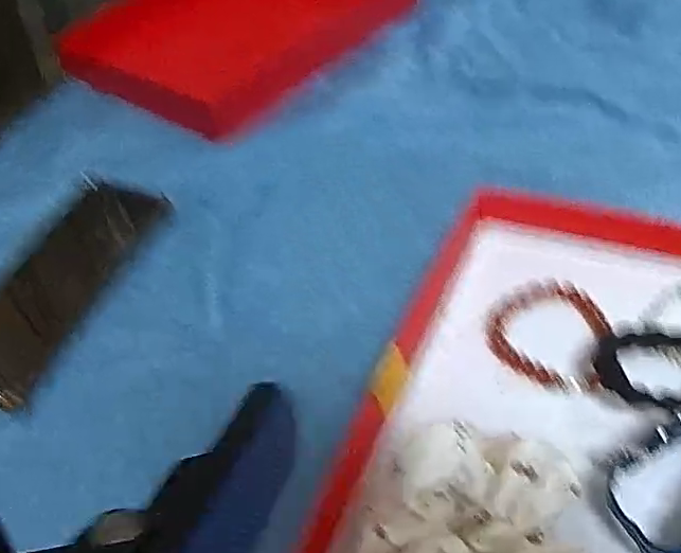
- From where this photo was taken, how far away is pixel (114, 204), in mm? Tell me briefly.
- Measured from the camera, pixel (114, 204) is 385 mm away.
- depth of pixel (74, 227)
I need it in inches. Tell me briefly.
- From the viewpoint of this photo, pixel (74, 227) is 14.9 in away.
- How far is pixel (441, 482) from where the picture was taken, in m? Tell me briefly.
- Pixel (441, 482) lies at roughly 0.204 m from the camera.
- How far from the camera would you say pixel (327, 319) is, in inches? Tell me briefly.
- The camera is separated from pixel (327, 319) by 12.3 in.
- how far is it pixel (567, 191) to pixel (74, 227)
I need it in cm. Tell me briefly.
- A string stretched from pixel (567, 191) to pixel (74, 227) would measure 29.5 cm.
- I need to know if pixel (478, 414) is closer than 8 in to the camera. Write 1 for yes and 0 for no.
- 0
